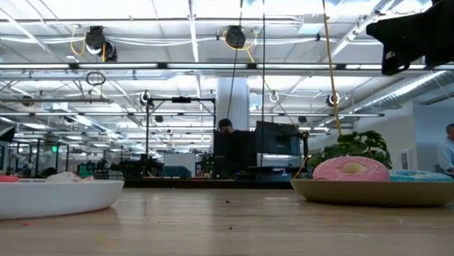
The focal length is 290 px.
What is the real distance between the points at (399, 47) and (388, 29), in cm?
3.1
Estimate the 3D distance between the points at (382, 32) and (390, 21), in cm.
1.4
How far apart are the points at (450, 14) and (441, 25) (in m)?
0.014
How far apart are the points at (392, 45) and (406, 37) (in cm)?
1.9
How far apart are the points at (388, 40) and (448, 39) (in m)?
0.057
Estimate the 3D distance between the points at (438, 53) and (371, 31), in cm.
9.8
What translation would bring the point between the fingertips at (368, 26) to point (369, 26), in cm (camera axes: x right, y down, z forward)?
-0.1, 0.1, -0.3
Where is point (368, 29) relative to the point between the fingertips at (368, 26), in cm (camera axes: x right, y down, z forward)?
-0.1, 0.4, -0.2
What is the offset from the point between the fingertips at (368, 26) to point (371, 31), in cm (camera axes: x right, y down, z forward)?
0.1, 0.7, -0.3
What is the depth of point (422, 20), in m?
0.334
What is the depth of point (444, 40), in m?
0.313
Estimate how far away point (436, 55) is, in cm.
36.0
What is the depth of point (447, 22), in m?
0.313
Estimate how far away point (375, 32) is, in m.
0.344
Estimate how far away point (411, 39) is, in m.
0.332
